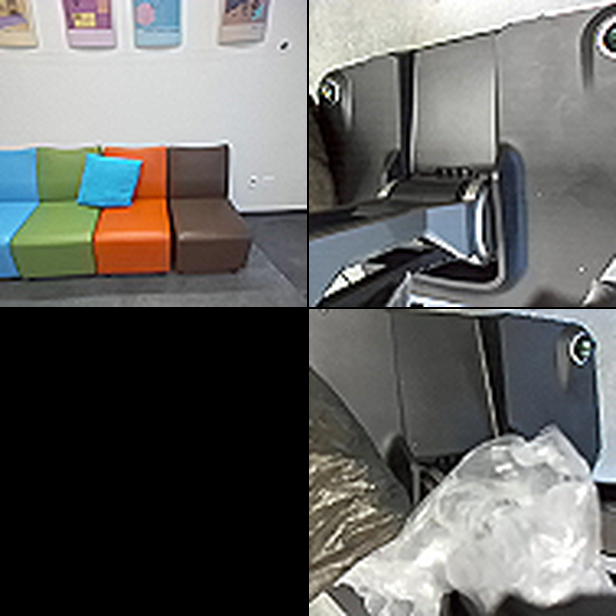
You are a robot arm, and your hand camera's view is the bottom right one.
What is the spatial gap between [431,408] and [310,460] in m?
0.38

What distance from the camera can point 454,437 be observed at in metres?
0.51

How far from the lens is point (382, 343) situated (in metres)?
0.41

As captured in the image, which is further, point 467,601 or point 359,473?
point 359,473

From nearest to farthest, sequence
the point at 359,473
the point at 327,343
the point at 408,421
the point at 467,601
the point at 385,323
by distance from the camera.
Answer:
the point at 467,601, the point at 359,473, the point at 327,343, the point at 385,323, the point at 408,421

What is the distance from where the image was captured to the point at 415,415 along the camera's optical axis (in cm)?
47.2

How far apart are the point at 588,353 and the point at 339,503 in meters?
0.60

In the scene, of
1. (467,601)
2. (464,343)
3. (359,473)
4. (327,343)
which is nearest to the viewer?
(467,601)

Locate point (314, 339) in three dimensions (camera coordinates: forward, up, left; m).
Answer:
(0.361, 0.161, 0.193)

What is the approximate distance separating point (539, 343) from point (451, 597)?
1.811 ft

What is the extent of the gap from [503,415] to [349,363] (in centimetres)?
27.1

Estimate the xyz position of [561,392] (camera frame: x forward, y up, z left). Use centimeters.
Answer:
(59.5, 13.2, -18.3)

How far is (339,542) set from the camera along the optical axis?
0.391 feet

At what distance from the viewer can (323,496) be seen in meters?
0.12

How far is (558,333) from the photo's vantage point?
1.935 feet

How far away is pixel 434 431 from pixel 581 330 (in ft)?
1.15

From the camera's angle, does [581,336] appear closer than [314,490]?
No

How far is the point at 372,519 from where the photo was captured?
12.6 cm

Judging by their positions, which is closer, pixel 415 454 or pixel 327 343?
pixel 327 343

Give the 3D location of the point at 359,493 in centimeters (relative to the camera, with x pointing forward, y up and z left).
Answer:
(12.7, -1.4, 4.6)

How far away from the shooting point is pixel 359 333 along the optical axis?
395mm

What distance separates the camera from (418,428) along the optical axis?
474mm

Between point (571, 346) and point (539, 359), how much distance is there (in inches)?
2.91
